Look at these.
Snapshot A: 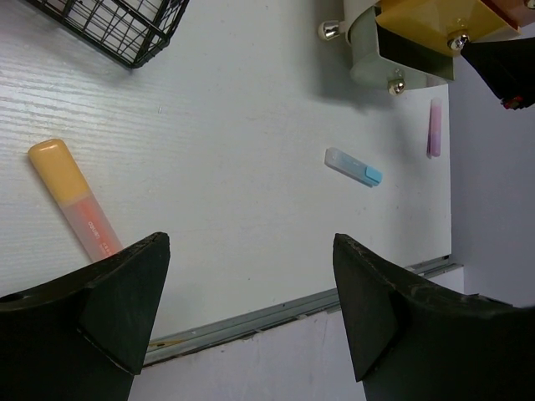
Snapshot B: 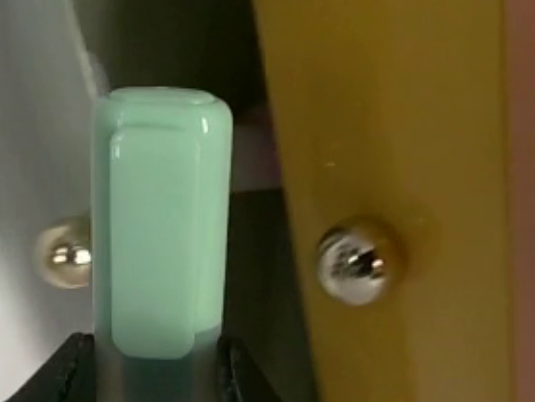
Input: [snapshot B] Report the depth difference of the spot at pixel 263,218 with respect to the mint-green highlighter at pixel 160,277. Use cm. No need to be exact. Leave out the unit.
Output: 15
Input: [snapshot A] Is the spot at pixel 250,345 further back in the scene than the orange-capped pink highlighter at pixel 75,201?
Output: Yes.
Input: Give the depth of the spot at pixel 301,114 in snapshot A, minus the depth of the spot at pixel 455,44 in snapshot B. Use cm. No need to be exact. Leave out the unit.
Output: 26
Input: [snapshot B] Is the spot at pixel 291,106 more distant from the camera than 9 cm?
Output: Yes.
